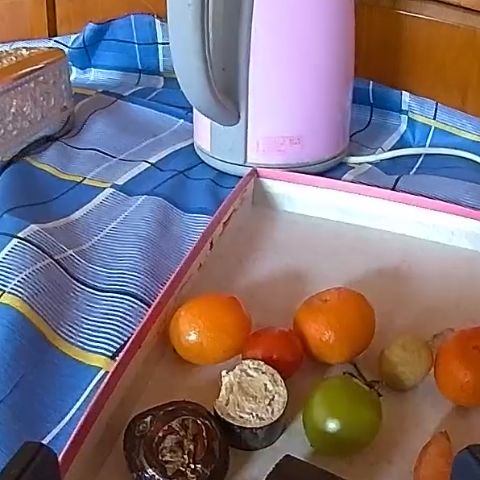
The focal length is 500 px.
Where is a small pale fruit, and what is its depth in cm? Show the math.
Pixel: (406, 361)
Edge pixels: (405, 335), (405, 391)
Apparent size = 391 - 335 = 56 px
Actual size ≈ 2.7 cm
Distance from the camera = focal length * actual size / apparent size = 500 * 2.7 / 56 = 24.1 cm
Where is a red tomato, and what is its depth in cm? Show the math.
Pixel: (275, 351)
Edge pixels: (249, 334), (304, 362)
Apparent size = sqrt((304 - 249)^2 + (362 - 334)^2) = 62 px
Actual size ≈ 2.8 cm
Distance from the camera = focal length * actual size / apparent size = 500 * 2.8 / 62 = 22.6 cm
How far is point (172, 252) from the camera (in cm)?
32.1
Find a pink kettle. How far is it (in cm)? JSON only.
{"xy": [271, 25], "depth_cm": 32.5}
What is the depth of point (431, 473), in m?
0.18
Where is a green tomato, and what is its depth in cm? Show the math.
Pixel: (341, 415)
Edge pixels: (341, 374), (341, 456)
Apparent size = 456 - 374 = 82 px
Actual size ≈ 3.4 cm
Distance from the camera = focal length * actual size / apparent size = 500 * 3.4 / 82 = 20.7 cm
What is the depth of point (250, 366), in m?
0.21
